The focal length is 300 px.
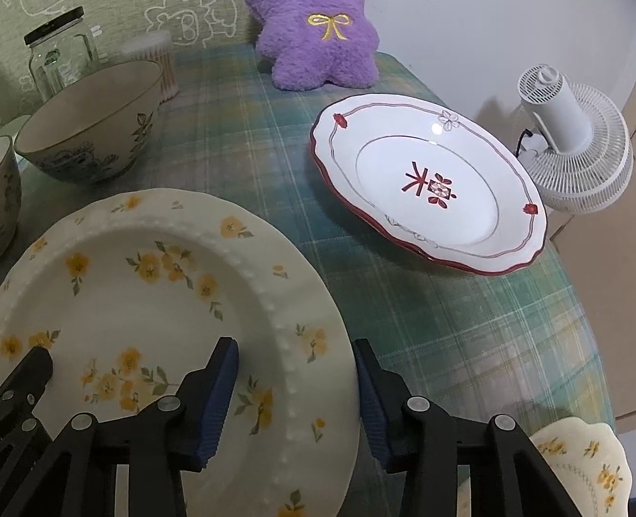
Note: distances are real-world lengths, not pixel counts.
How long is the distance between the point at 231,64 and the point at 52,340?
13.94 inches

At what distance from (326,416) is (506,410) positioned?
0.370ft

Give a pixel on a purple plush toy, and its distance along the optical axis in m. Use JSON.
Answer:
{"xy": [318, 13], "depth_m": 0.225}

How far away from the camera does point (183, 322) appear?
13.2cm

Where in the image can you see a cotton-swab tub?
(154, 55)

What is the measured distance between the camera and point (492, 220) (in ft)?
0.63

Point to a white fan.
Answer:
(572, 145)

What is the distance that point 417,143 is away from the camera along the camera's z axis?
23.0cm

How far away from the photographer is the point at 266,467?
85 mm

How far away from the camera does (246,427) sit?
10.5cm

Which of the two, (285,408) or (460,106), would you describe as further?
(460,106)

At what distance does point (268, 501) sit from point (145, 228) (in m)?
0.13

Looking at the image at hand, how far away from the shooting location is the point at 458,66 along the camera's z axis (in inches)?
16.92

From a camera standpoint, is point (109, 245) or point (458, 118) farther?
point (458, 118)

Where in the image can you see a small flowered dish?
(587, 472)

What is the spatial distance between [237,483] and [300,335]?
0.07 metres

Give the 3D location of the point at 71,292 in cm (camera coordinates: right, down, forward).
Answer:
(-13.4, 1.7, 12.3)

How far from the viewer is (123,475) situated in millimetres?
91

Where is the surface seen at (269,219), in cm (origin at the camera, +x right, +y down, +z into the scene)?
(-2.9, -2.4, 18.0)

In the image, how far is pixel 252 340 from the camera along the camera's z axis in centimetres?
11.6

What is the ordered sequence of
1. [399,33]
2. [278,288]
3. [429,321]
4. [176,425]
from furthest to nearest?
[399,33], [429,321], [278,288], [176,425]
